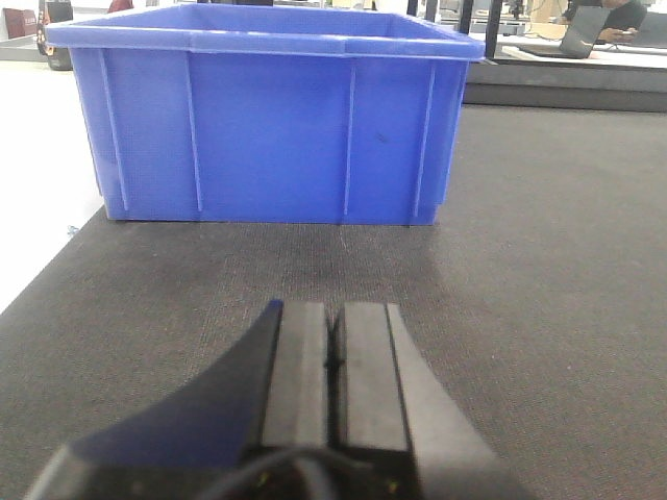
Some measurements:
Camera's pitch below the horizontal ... 28°
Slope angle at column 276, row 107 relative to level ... 84°
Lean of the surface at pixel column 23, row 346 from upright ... 90°
